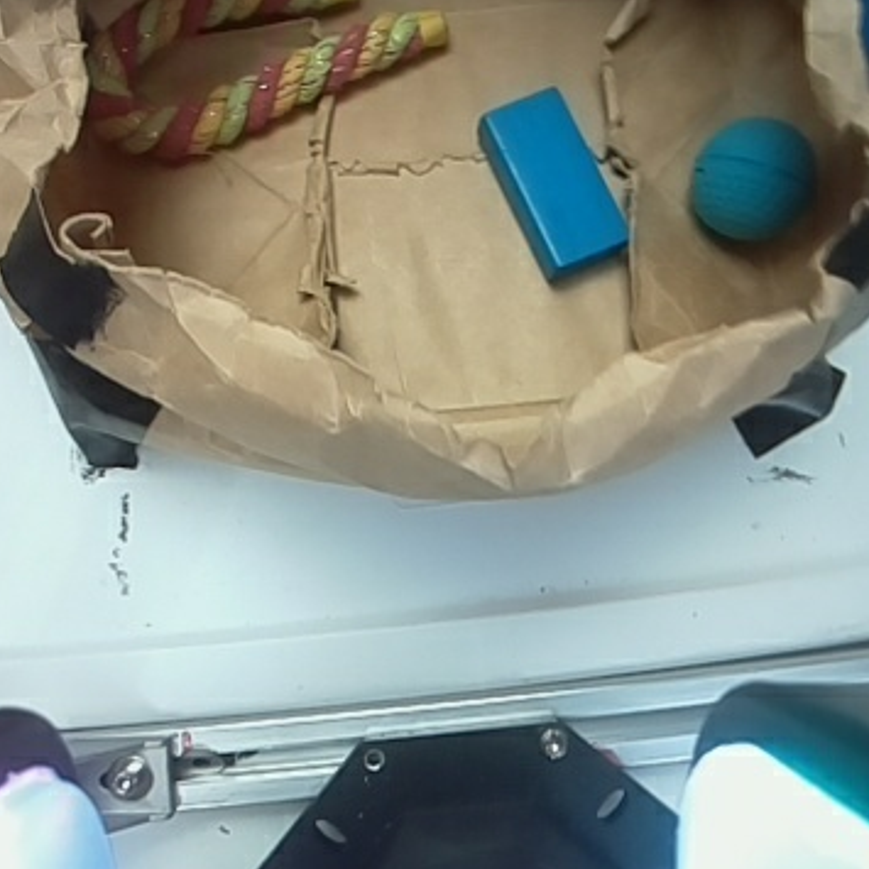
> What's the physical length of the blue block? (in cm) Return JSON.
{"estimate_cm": 6.5}
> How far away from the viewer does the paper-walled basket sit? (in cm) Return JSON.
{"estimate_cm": 15.6}
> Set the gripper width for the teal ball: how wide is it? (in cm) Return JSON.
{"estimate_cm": 3.8}
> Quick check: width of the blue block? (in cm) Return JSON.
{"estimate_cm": 3.3}
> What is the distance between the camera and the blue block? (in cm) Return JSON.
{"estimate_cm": 27.3}
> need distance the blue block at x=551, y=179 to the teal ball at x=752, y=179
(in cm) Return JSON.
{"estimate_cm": 6.4}
